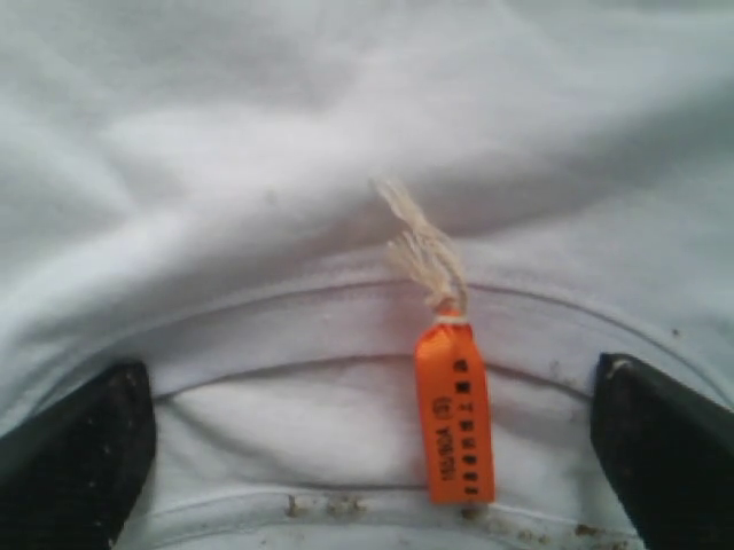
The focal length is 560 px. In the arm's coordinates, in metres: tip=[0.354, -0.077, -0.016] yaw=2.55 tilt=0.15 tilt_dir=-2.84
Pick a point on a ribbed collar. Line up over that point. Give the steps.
Ribbed collar: at (288, 345)
Spot straight below the gripper: (369, 387)
Error right in the image ≈ -0.018 m
Error up in the image ≈ 0.011 m
Image right, in the arm's axes = (cos(yaw), sin(yaw)) = (cos(2.55), sin(2.55)) = (-0.830, 0.558)
Image up, in the arm's axes = (-sin(yaw), cos(yaw)) = (-0.558, -0.830)
Move = error right × image right + error up × image up = -0.018 × (-0.830, 0.558) + 0.011 × (-0.558, -0.830) = (0.009, -0.019) m
Goal = tip + move = (0.354, -0.077) + (0.009, -0.019) = (0.363, -0.096) m
Distance to move = √(0.009² + (-0.019)²) = 0.021 m
Lined up before the move (within 0.02 m)? 0.021 ≥ 0.02, so no
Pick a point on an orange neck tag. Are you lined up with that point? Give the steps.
Orange neck tag: at (455, 416)
Spot straight below the gripper: (369, 387)
Error right in the image ≈ 0.015 m
Error up in the image ≈ 0.001 m
Image right, in the arm's axes = (cos(yaw), sin(yaw)) = (cos(2.55), sin(2.55)) = (-0.830, 0.558)
Image up, in the arm's axes = (-sin(yaw), cos(yaw)) = (-0.558, -0.830)
Move = error right × image right + error up × image up = 0.015 × (-0.830, 0.558) + 0.001 × (-0.558, -0.830) = (-0.013, 0.008) m
Goal = tip + move = (0.354, -0.077) + (-0.013, 0.008) = (0.341, -0.069) m
Distance to move = √((-0.013)² + 0.008²) = 0.015 m
Lined up (within 0.02 m)? 0.015 < 0.02, so yes
